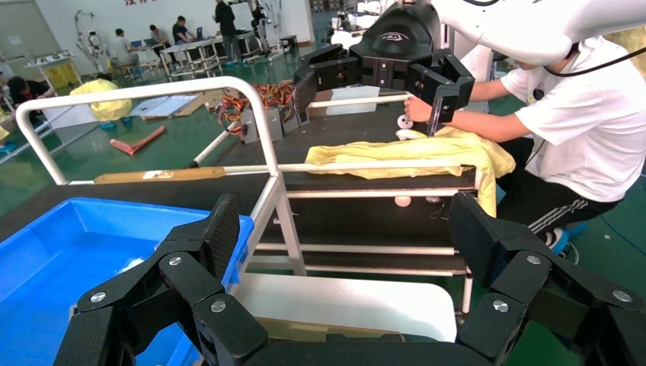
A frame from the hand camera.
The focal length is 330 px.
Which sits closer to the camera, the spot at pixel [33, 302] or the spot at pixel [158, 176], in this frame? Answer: spot at pixel [33, 302]
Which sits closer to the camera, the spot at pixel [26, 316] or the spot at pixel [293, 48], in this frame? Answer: spot at pixel [26, 316]
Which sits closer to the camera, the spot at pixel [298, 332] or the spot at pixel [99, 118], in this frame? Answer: spot at pixel [298, 332]
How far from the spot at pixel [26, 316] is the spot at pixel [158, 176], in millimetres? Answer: 482
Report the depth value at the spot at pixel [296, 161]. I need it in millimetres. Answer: 1360
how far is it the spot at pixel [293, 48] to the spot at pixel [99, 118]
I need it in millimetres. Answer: 3691
